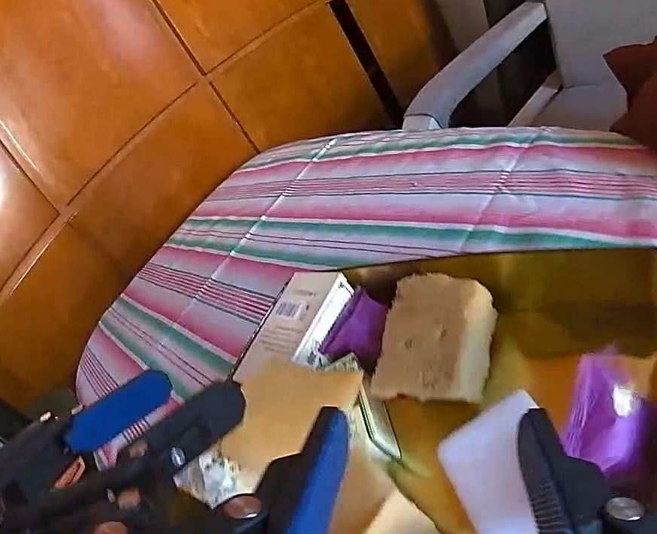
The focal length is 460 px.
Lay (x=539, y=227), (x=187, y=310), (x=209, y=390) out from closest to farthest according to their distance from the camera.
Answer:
(x=209, y=390) → (x=539, y=227) → (x=187, y=310)

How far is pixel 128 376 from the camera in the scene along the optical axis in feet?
1.73

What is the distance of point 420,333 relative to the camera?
256 mm

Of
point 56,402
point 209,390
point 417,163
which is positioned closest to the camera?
point 209,390

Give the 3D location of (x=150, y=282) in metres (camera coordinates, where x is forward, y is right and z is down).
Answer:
(0.695, -0.284, 0.020)

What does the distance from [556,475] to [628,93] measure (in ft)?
1.88

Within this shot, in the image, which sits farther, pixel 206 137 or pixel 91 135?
pixel 206 137

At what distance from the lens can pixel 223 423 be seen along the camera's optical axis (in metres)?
0.15

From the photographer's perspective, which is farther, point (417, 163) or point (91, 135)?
point (91, 135)

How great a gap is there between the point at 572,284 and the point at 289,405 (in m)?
0.17

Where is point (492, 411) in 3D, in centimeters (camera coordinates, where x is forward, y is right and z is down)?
(21.1, 7.9, 7.2)

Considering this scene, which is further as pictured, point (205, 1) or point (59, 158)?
point (205, 1)

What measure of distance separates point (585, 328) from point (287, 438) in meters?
0.18

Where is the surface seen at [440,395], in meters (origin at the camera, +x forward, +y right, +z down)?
(0.231, 0.057, 0.067)

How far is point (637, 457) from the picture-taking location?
5.51 inches

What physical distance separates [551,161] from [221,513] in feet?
1.25

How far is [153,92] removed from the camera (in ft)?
2.72

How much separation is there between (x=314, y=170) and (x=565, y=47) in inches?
23.19

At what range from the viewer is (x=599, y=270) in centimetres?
21.9

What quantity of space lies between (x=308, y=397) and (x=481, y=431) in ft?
0.30

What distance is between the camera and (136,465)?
120 mm

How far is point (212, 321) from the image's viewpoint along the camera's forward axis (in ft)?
1.62

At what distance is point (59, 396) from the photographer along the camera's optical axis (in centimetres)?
63.2
